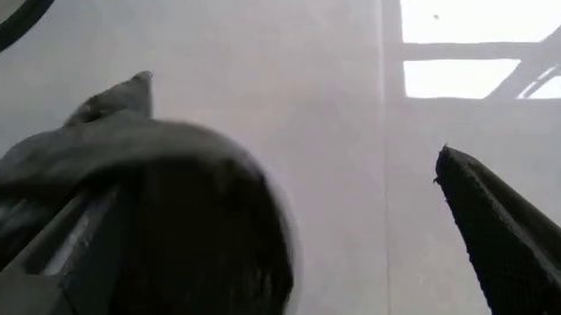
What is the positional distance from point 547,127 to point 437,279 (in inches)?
11.67

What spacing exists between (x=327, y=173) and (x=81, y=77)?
0.453m

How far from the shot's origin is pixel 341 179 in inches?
23.00

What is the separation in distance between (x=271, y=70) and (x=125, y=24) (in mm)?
282

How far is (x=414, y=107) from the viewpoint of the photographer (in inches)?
24.38

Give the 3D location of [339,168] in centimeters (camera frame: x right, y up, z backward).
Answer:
(9.0, -1.6, -59.1)

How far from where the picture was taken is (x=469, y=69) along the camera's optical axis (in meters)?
0.638

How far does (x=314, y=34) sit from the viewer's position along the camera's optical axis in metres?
0.672

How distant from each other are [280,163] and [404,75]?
252 millimetres

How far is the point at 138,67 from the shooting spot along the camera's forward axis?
65.9cm

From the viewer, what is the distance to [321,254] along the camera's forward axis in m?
0.549

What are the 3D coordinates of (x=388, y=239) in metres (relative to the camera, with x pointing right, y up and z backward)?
(0.156, -0.118, -0.551)

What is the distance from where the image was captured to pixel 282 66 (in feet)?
2.143

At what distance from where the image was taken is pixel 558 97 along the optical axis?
61.3 centimetres

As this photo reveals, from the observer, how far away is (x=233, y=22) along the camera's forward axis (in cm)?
68.2

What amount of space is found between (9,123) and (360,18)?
2.067 feet

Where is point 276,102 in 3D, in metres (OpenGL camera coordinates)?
(-0.005, 0.090, -0.633)

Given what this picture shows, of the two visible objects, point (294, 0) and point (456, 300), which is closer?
point (456, 300)

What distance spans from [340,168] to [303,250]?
0.450 ft
